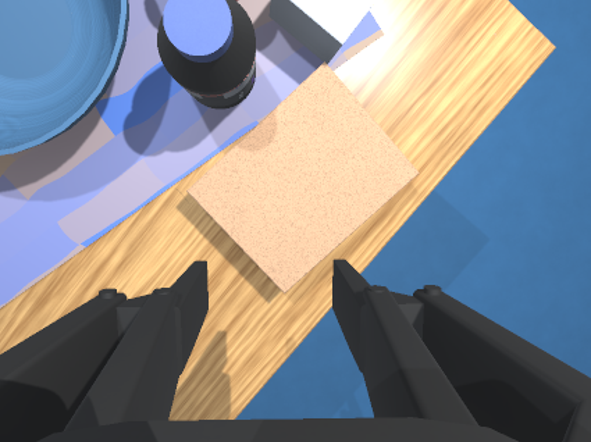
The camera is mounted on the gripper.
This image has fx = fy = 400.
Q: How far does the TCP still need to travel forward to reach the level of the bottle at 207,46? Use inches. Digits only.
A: 1.5
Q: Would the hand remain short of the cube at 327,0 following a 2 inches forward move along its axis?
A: Yes
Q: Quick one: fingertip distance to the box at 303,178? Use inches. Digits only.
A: 4.9
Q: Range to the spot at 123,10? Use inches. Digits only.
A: 8.7
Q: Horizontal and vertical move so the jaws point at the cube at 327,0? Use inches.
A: 1.3 to the right, 5.4 up
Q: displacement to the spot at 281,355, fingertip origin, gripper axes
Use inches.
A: 0.4 to the right, 4.2 down, 5.8 forward
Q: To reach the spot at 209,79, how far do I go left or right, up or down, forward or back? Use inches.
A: 1.2 to the left, 3.4 up, 2.5 forward
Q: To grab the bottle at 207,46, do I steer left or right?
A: left
